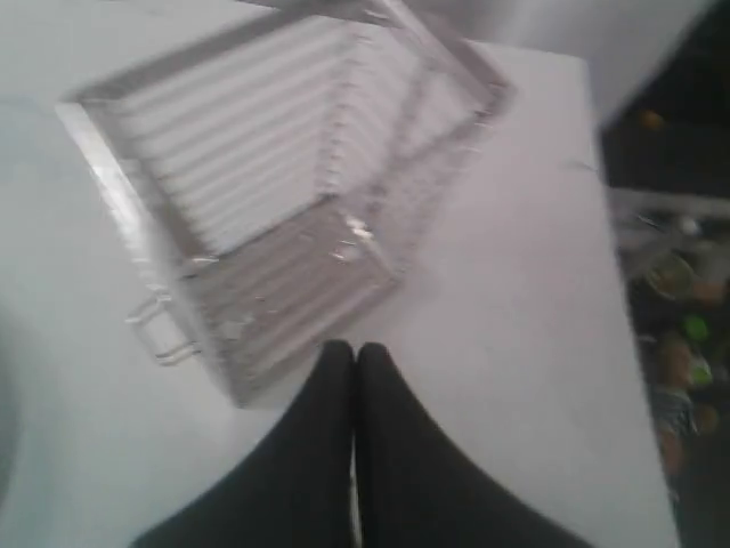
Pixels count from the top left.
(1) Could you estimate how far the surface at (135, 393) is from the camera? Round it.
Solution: 40 centimetres
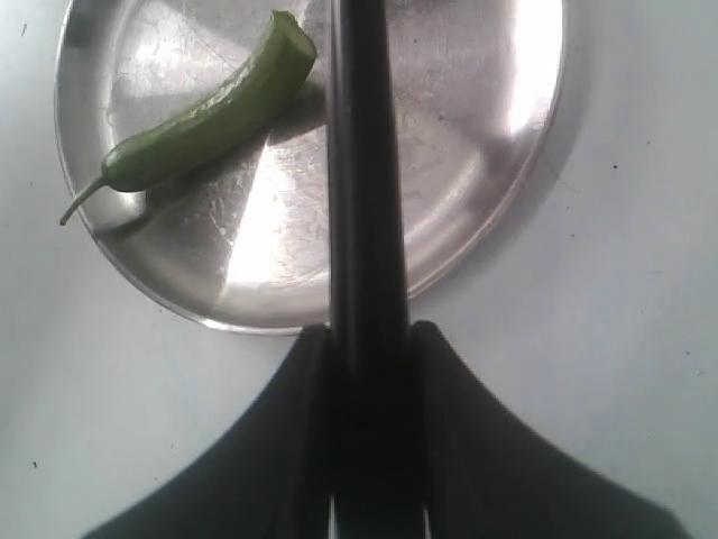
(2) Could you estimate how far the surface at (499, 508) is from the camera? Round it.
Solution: 6 centimetres
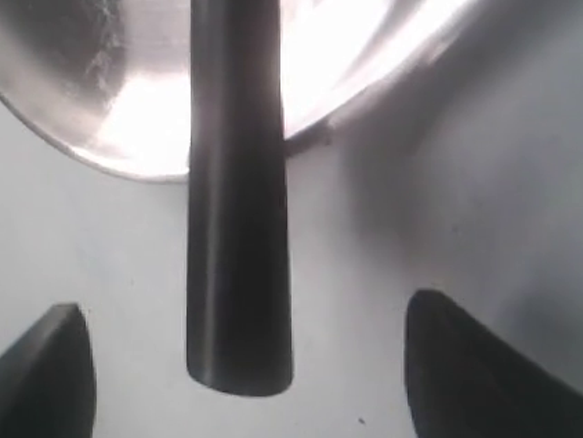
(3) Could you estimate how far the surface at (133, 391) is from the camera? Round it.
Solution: 23 centimetres
